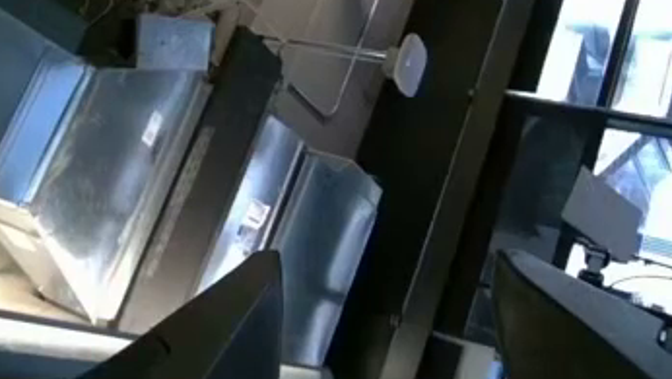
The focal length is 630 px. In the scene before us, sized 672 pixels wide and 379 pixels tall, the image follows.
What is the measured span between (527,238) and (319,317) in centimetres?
125.4

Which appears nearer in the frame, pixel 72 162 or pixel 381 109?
pixel 72 162

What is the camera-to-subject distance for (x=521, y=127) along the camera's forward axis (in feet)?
12.512

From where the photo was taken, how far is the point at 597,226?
3.335 metres

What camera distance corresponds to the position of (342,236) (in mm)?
3326

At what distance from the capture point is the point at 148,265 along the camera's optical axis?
7.695ft

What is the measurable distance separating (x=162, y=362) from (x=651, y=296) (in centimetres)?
379.7

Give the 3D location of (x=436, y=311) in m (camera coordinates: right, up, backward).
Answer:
(0.554, -0.676, -3.510)

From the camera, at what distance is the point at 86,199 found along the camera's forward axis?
6.519ft

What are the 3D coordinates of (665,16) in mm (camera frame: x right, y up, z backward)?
(2006, 1055, -3765)

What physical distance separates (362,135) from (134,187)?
2016 mm

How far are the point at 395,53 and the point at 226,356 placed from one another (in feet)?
8.861

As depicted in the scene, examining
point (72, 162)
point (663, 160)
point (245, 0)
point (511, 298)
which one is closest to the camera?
point (511, 298)

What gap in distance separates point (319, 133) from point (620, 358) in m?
3.514

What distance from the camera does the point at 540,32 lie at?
3.996 m

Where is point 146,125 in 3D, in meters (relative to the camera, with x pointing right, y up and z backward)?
(-0.651, 0.222, -2.149)

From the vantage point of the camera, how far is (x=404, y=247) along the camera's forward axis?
361.0 cm

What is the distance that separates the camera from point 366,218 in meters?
3.449

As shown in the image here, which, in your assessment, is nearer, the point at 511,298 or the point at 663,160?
the point at 511,298

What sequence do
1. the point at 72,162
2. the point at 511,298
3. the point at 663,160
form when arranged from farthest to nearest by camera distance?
1. the point at 663,160
2. the point at 72,162
3. the point at 511,298

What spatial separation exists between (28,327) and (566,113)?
10.345 feet

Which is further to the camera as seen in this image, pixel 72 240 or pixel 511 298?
pixel 72 240

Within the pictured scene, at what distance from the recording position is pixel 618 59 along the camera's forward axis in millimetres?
3774
